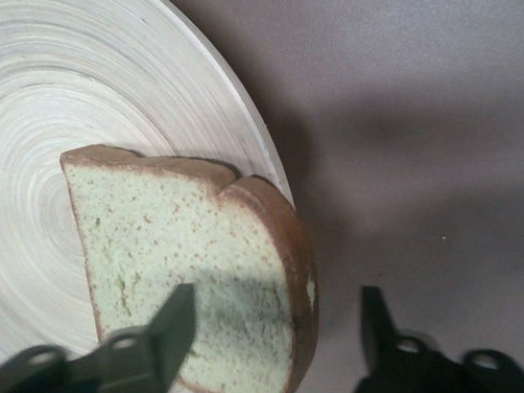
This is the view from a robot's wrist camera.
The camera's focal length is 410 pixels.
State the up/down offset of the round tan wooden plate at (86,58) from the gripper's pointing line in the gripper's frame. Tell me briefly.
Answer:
Jog 10.5cm up.
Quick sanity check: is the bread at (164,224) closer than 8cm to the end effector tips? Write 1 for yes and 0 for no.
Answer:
1
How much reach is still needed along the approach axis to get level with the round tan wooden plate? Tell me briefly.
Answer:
The round tan wooden plate: 5.0cm.
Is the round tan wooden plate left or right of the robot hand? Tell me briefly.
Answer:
Pretty sure it's left.
